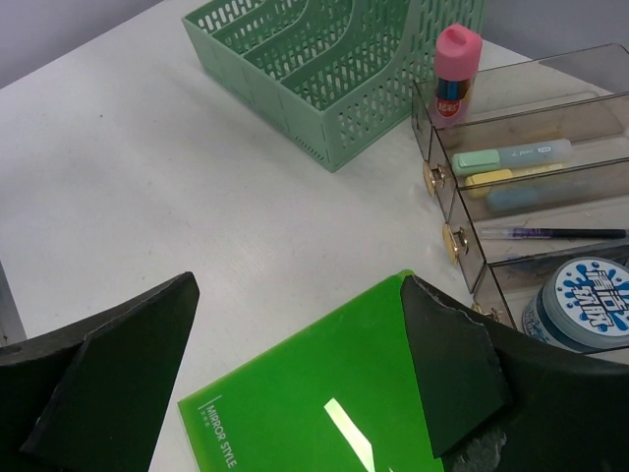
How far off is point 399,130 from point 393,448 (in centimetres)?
35.8

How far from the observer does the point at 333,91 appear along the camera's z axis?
499 millimetres

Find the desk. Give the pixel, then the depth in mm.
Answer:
[147,197], 495 mm

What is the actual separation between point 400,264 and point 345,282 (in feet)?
0.192

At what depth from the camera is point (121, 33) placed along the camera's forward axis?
0.743 metres

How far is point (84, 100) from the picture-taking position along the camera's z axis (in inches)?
25.17

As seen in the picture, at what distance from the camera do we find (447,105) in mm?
402

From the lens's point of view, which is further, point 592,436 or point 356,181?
point 356,181

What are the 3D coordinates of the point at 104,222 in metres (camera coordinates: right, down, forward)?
(-0.266, -0.024, 0.484)

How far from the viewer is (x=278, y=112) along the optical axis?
479 mm

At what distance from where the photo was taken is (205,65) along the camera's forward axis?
59.8 centimetres

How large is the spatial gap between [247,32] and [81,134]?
300mm

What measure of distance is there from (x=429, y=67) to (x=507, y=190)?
0.197 m

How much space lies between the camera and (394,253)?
395 millimetres

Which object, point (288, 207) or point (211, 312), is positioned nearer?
point (211, 312)

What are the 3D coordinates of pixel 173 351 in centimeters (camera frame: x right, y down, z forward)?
(-4.7, 3.6, 12.7)

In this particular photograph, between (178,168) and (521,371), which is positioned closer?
(521,371)

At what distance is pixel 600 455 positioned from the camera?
2.08 inches
